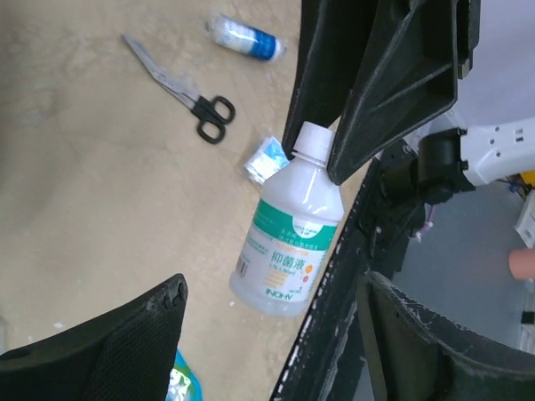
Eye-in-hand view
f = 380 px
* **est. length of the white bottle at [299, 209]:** 9.6 cm.
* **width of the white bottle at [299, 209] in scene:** 4.2 cm.
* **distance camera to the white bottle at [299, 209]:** 18.3 cm.
